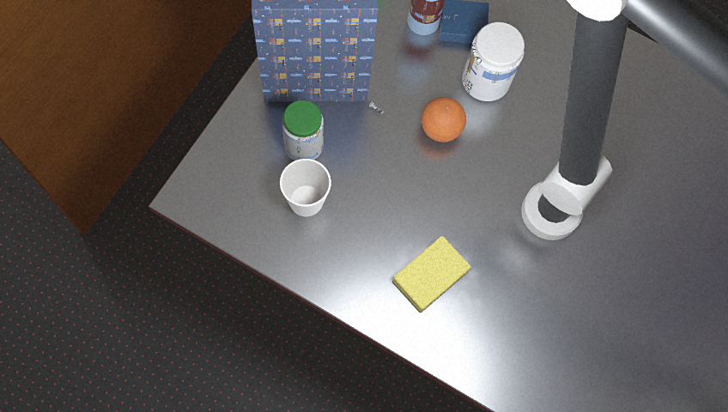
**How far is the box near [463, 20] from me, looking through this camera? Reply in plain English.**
Approximately 1.60 m.

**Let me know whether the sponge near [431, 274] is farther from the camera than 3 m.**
no

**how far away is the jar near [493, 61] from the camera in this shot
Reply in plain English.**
It's roughly 1.45 m from the lens.

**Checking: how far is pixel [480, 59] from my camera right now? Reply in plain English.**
The depth is 1.46 m.

